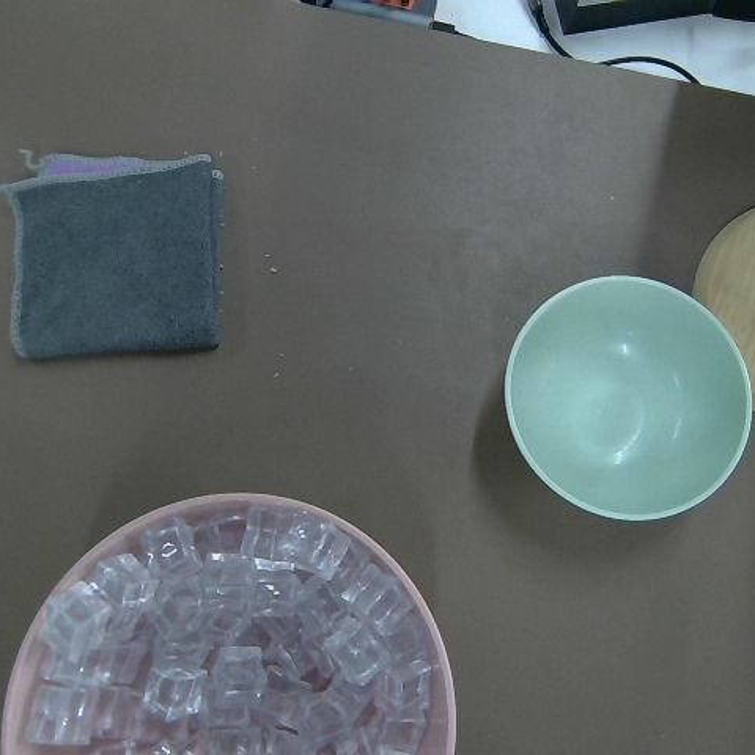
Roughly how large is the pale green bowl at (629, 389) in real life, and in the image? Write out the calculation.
True size ≈ 13.4 cm
Opposite edges: (505, 398), (751, 398)
Apparent size = 751 − 505 = 246 px
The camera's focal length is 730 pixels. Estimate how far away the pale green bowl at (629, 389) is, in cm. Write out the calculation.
Depth = focal length × true size ÷ apparent size = 730 × 13.4 ÷ 246 = 39.8 cm
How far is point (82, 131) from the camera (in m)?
0.477
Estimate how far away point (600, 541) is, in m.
0.433
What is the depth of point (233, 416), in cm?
44.3
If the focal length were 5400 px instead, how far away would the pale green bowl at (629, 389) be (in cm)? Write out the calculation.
Depth = focal length × true size ÷ apparent size = 5400 × 13.4 ÷ 246 = 294.1 cm
